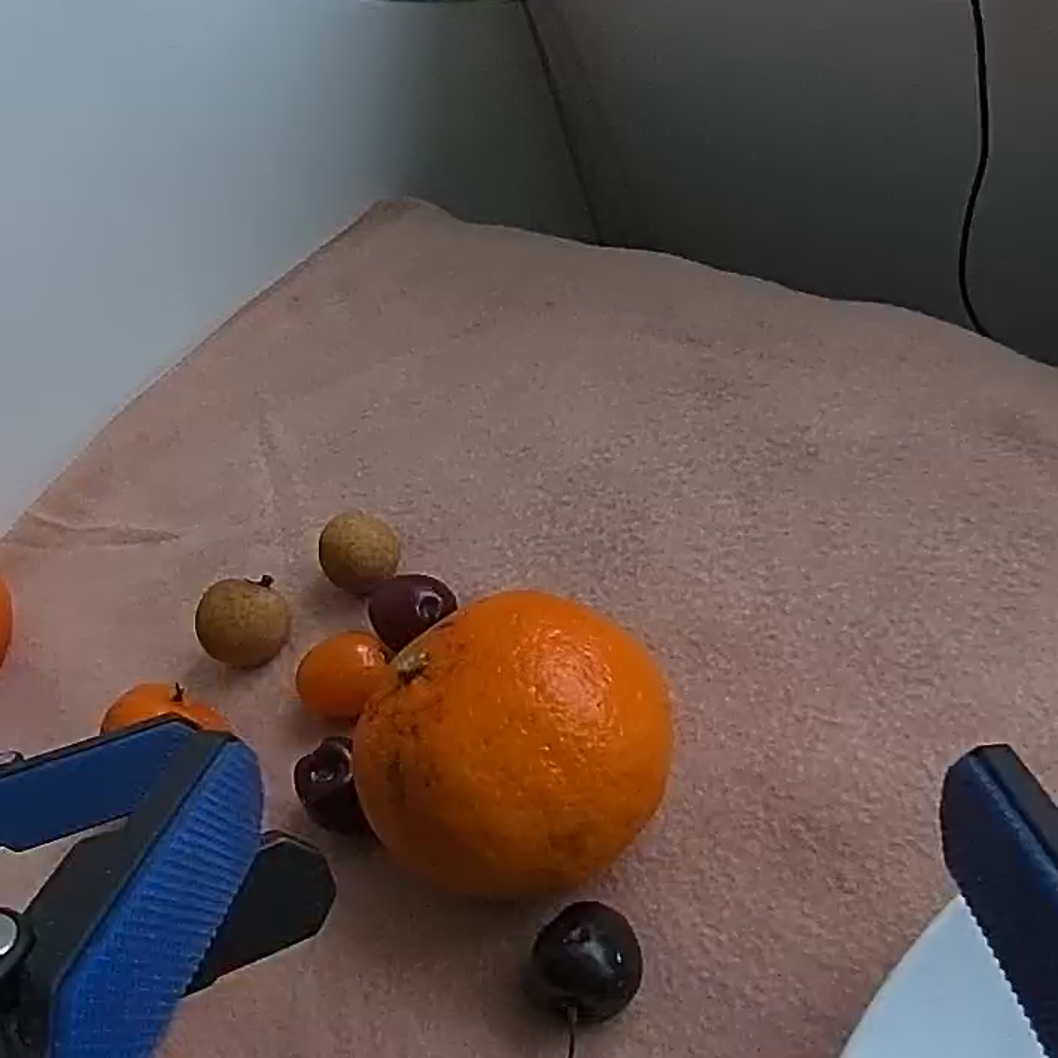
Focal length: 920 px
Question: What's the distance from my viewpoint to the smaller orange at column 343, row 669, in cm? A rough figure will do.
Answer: 24 centimetres

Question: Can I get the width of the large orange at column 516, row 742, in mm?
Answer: 63 millimetres

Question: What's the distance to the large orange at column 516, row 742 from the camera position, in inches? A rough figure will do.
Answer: 7 inches

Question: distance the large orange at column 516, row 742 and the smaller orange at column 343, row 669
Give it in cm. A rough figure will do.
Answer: 9 centimetres

